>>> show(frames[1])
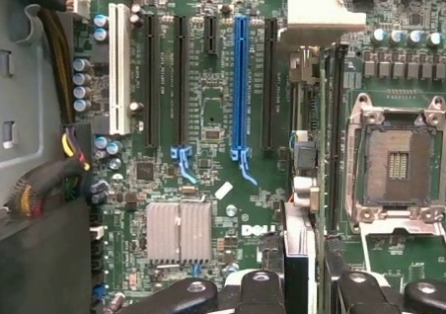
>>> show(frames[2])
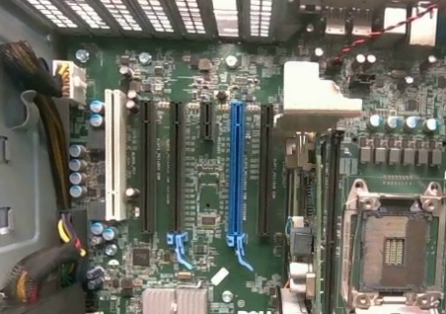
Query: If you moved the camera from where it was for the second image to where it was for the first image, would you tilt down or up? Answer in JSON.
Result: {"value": "down"}
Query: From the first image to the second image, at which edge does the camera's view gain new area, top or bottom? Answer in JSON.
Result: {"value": "top"}
